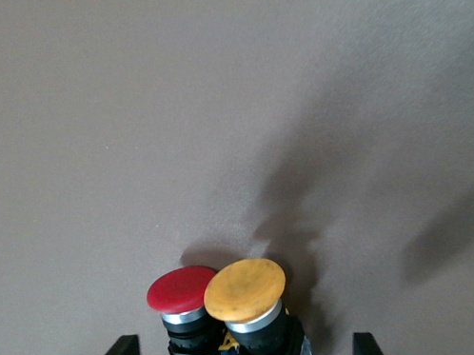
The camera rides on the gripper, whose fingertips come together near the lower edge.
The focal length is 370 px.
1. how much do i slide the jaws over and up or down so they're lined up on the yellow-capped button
0 cm left, then 2 cm up
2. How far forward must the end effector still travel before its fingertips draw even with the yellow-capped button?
1 cm
